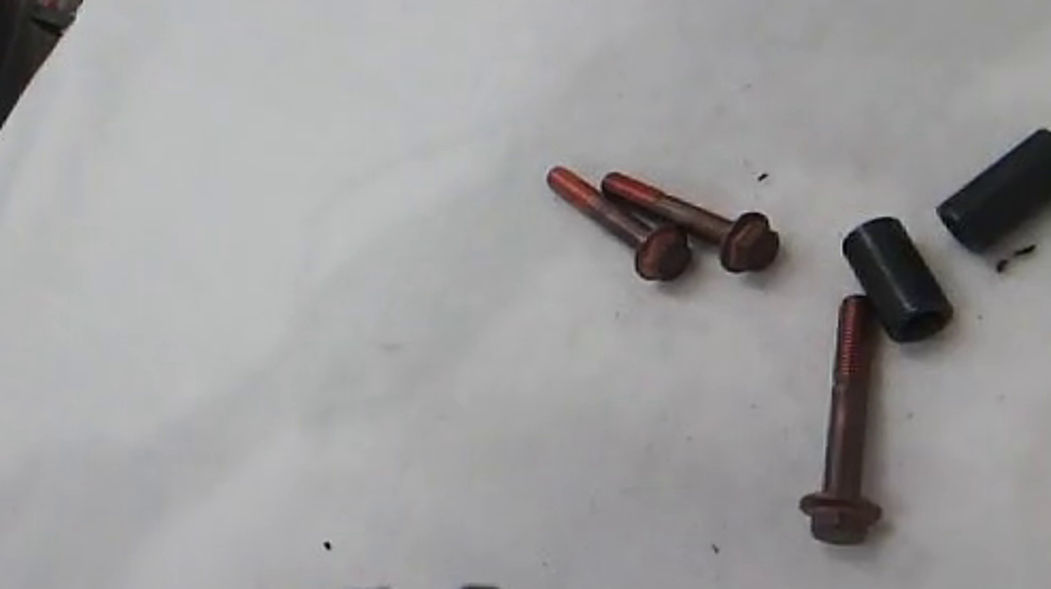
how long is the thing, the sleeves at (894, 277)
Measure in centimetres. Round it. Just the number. 4
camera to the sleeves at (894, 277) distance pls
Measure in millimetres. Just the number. 297
